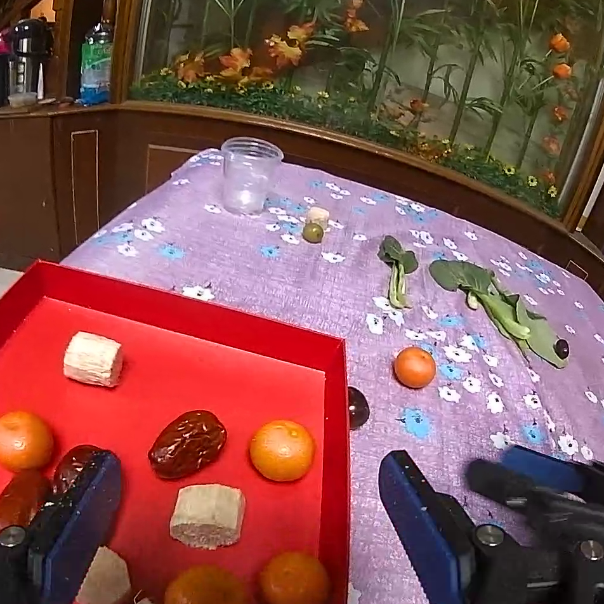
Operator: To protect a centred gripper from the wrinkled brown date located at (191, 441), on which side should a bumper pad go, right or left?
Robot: left
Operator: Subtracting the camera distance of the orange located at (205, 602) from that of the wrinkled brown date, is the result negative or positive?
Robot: positive
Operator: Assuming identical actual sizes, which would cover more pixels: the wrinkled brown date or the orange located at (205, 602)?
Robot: the orange
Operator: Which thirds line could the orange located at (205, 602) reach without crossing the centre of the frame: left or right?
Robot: left
